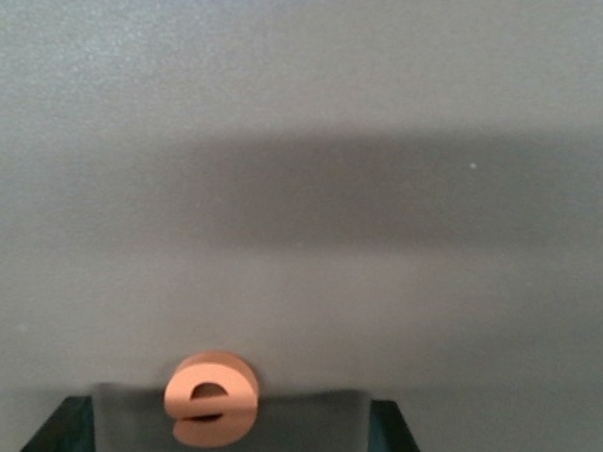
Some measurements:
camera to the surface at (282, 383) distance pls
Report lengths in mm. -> About 155 millimetres.
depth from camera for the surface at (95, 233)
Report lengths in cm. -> About 14.4 centimetres.
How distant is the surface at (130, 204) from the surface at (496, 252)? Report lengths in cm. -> About 9.8 centimetres.
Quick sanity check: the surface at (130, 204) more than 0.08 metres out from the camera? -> Yes.
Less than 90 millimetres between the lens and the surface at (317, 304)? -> No.
